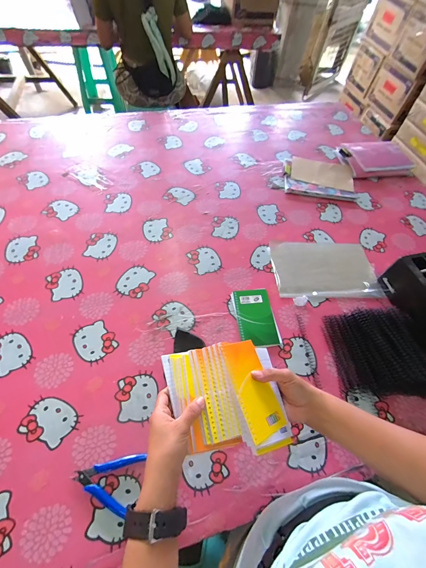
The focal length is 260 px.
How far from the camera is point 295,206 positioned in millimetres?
767

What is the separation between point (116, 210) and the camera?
0.708m

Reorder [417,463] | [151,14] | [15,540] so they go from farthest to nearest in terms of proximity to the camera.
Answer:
[151,14]
[15,540]
[417,463]

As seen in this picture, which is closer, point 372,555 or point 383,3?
point 372,555

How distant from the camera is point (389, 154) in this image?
881 millimetres

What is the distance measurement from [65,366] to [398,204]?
39.04 inches

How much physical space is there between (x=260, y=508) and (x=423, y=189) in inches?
38.22

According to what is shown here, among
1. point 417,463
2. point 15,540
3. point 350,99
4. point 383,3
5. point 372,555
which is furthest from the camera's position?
point 350,99

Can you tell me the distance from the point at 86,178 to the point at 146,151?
219mm

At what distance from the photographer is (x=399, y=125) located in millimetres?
1907

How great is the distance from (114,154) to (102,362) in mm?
658

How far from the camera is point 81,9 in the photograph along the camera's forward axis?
134.7cm

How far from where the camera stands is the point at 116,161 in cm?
81.3

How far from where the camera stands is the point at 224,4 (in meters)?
1.594

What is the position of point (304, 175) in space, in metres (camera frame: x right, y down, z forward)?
(0.289, -0.342, 0.822)

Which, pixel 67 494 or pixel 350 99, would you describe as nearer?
pixel 67 494

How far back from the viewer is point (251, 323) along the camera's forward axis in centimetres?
55.8

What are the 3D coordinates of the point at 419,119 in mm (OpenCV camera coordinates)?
(1353, -1075, 1706)

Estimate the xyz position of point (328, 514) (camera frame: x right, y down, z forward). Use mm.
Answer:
(132, 264, 297)

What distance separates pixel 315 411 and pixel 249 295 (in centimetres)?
27.8

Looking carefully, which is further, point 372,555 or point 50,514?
point 50,514

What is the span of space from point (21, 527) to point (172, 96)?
1.780 metres

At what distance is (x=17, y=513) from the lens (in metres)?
0.385
